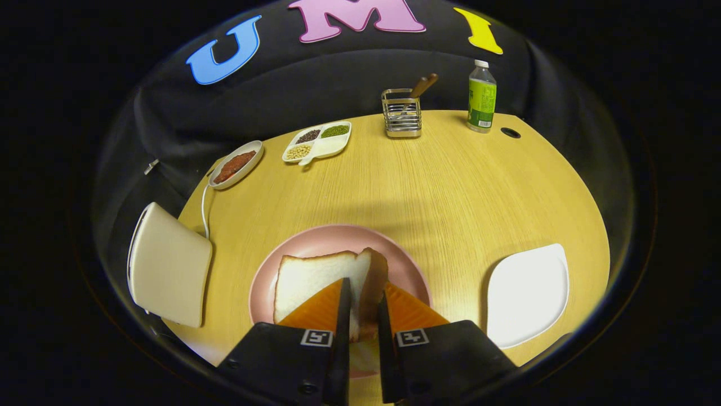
### Need the closer of the light wooden table at [440, 185] and the round pink plate at [315, 242] to the camera. Answer in a sentence.
Of the light wooden table at [440, 185] and the round pink plate at [315, 242], nearest the camera position is the round pink plate.

### Tell me the depth offset from the green-labelled bottle at [482, 96] to the point at [312, 89]. [centimetres] Answer in a sentence.
Seen from the camera, the point at [312, 89] lies further off than the green-labelled bottle at [482, 96] by about 16.4 centimetres.

### Let me check the distance from the light wooden table at [440, 185] to the round pink plate at [315, 242]. [centimetres] Reply in plain English.
Straight-line distance, the light wooden table at [440, 185] to the round pink plate at [315, 242]: 19.3 centimetres.

### closer one? the point at [376, 298] / the white divided dish at [317, 142]
Answer in a sentence.
Between the point at [376, 298] and the white divided dish at [317, 142], the lens is nearest to the point at [376, 298].

### Work out how far the point at [421, 313] is from the camera's viewpoint. [centimetres] Answer in a sentence.
As far as I can tell, the point at [421, 313] is 9.1 centimetres from the camera.

### Is the point at [207, 226] nearer the camera than the point at [228, 274], or is it the reverse? Answer in a sentence.
Between the point at [207, 226] and the point at [228, 274], the one closer to the camera is the point at [228, 274].

